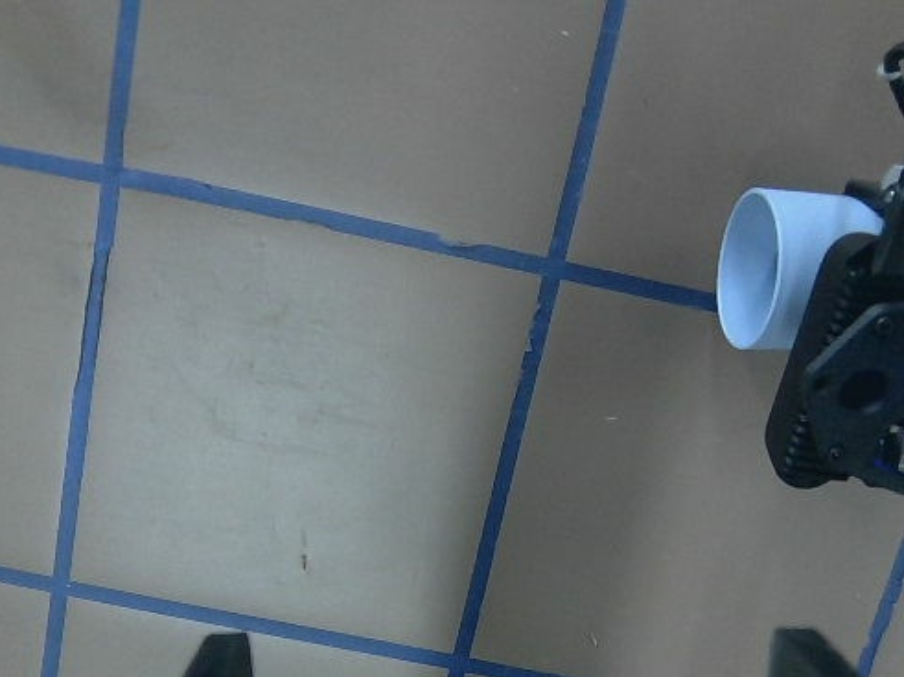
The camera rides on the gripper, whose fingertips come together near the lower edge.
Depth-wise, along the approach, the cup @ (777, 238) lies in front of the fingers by 23.2 cm.
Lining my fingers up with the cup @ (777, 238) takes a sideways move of 12.4 cm right.
